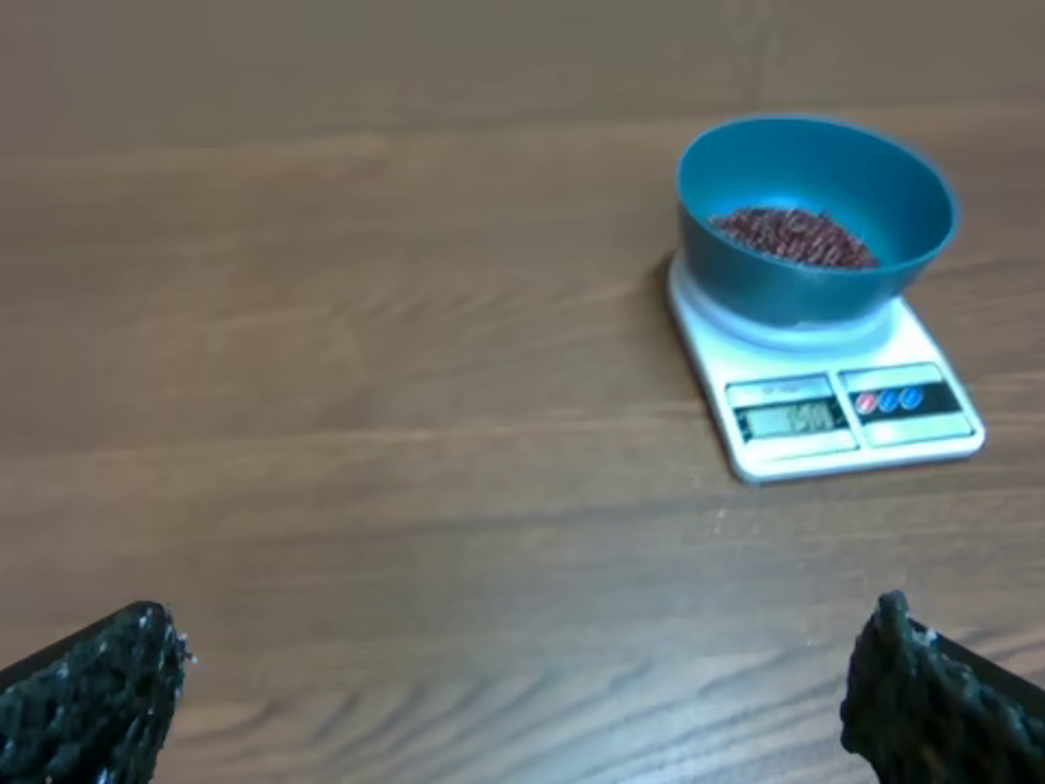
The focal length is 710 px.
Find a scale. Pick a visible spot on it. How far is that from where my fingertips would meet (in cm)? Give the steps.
Where the fingertips would meet: pixel (518, 645), depth ≈ 9.5 cm
Scale: pixel (839, 399), depth ≈ 43.0 cm
Forward = object depth − fingertip depth = 43.0 − 9.5 = 33.5 cm
Right of the fingertips ≈ 19.2 cm
Down from the fingertips ≈ -3.1 cm
Distance = √(forward² + right² + down²) = √(33.5² + 19.2² + (-3.1)²) = 38.7 cm
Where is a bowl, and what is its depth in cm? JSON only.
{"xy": [815, 164], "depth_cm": 49.7}
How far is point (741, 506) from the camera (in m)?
0.404
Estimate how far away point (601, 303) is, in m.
0.517
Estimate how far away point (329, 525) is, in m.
0.398
